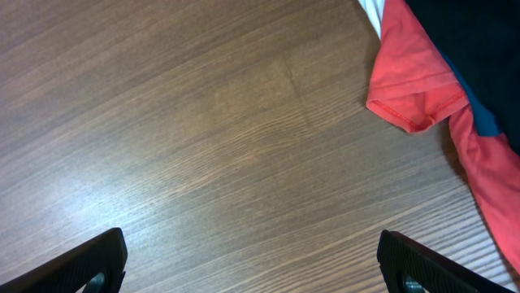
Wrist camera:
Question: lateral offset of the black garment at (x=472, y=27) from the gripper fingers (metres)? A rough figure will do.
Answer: right: 0.22 m

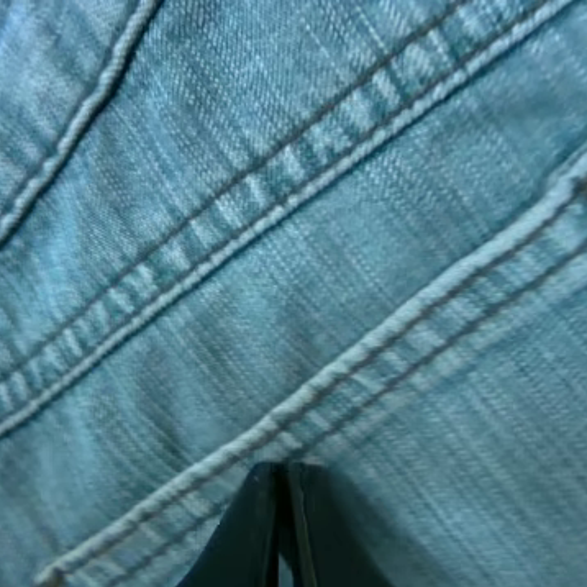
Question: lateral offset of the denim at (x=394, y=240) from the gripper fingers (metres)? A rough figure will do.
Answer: right: 0.02 m

